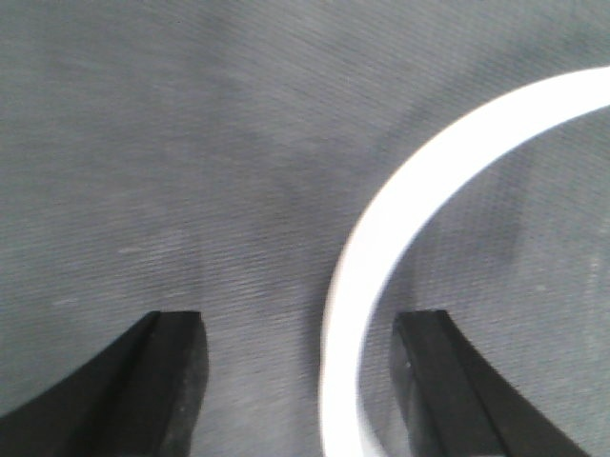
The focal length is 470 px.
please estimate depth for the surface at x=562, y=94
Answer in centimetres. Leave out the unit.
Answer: 11.9
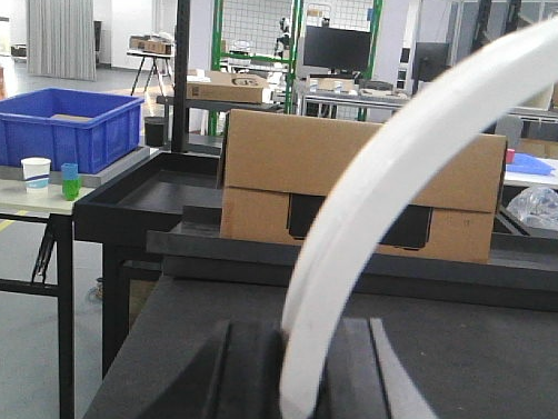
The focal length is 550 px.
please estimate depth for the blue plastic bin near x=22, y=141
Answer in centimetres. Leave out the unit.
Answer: 142.7
